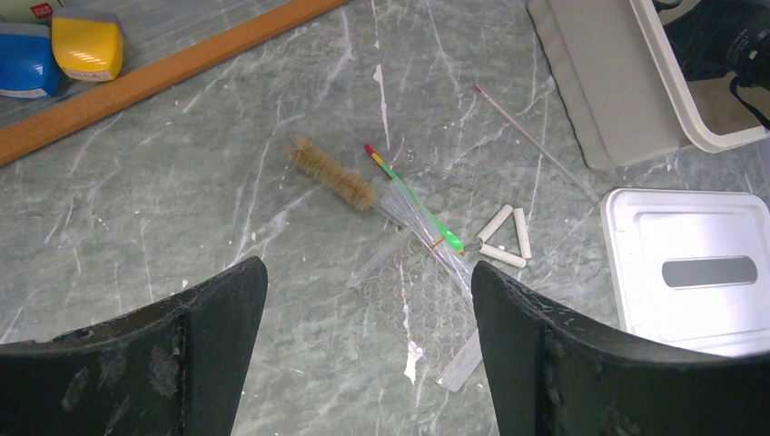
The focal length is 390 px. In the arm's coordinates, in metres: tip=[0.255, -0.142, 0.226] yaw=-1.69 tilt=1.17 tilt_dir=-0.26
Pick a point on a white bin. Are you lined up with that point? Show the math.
White bin: pixel (643, 113)
Spot straight below the gripper: (299, 299)
Gap right in the picture ≈ 0.309 m
Gap up in the picture ≈ 0.181 m
Picture right, in the arm's axes = (cos(yaw), sin(yaw)) = (cos(-1.69), sin(-1.69)) = (-0.119, -0.993)
Picture up, in the arm's axes = (-sin(yaw), cos(yaw)) = (0.993, -0.119)
Move = gap right × picture right + gap up × picture up = 0.309 × (-0.119, -0.993) + 0.181 × (0.993, -0.119) = (0.143, -0.328) m
Target = tip + move = (0.255, -0.142) + (0.143, -0.328) = (0.398, -0.470) m
Length of the move = √(0.143² + (-0.328)²) = 0.358 m
Lined up (within 0.02 m)? 0.358 ≥ 0.02, so no
